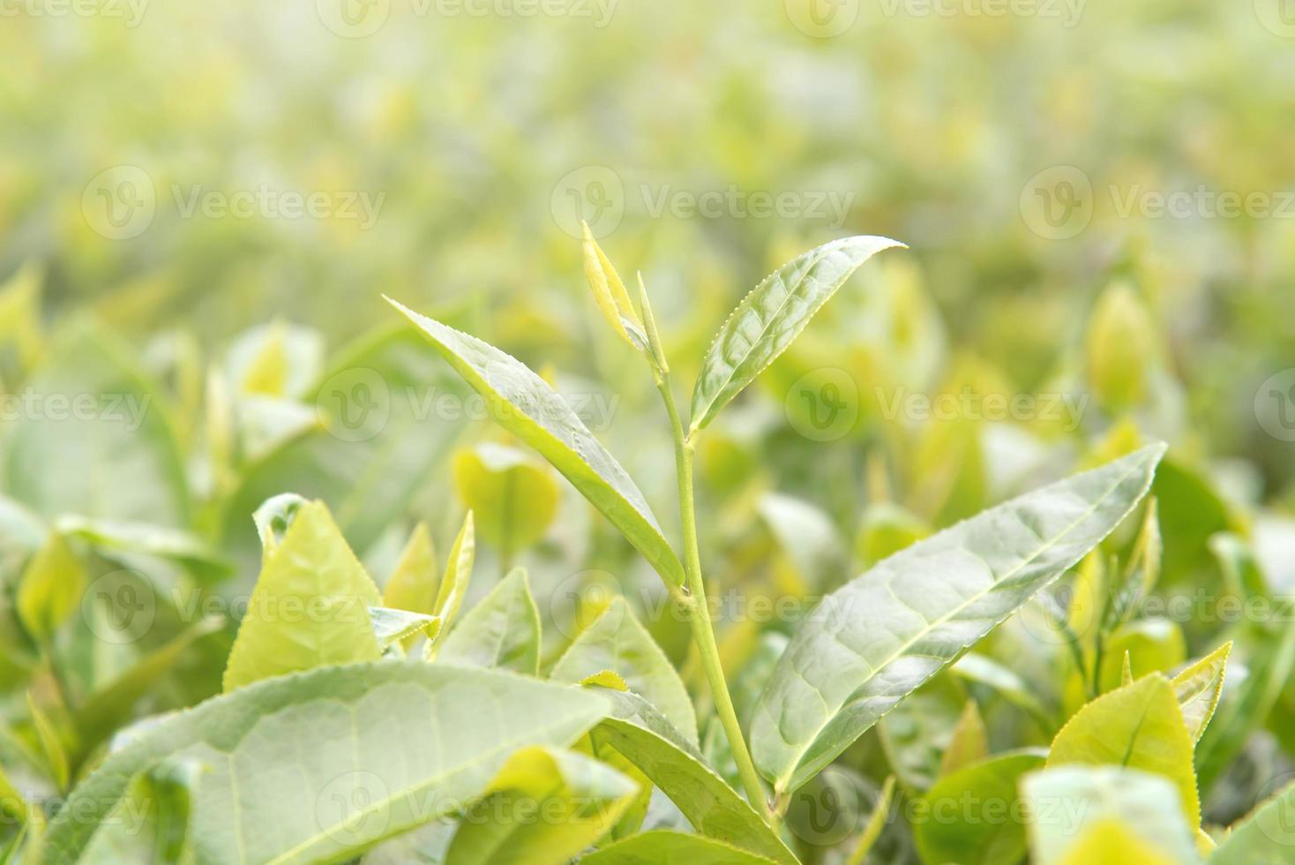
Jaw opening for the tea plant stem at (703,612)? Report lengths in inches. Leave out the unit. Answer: 0.1
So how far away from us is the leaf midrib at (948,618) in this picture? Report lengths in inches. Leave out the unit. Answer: 9.4
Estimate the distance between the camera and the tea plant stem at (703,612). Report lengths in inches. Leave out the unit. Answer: 9.0
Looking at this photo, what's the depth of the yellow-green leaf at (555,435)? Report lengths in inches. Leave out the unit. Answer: 8.7
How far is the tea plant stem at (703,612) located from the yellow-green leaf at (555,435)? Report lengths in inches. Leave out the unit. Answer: 1.1
